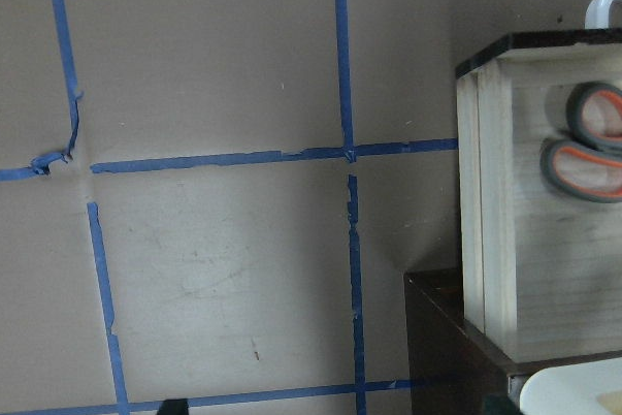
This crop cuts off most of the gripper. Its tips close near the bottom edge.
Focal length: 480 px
[request] Which way is the scissors, left or right of the gripper jaws?
A) left B) right
[reply] B) right
